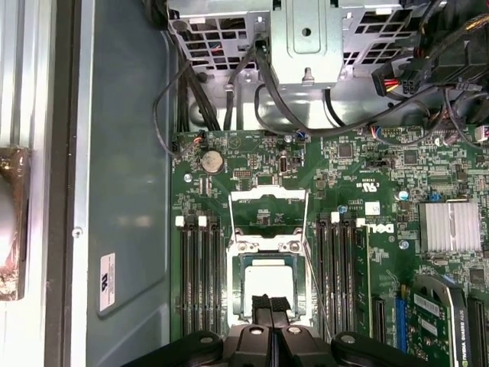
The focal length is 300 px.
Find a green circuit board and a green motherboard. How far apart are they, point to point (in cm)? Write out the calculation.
Green circuit board: at (348, 171), depth ≈ 27.6 cm
Green motherboard: at (364, 202), depth ≈ 27.3 cm
Difference in the image plane ≈ 3.1 cm
Depth difference = 27.6 - 27.3 = 0.3 cm
Total distance = sqrt(difference in the image plane^2 + depth difference^2) = sqrt(3.1^2 + 0.3^2) = 3.1 cm
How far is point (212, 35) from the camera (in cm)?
23.8
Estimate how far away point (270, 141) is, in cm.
28.3
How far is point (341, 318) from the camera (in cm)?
26.5
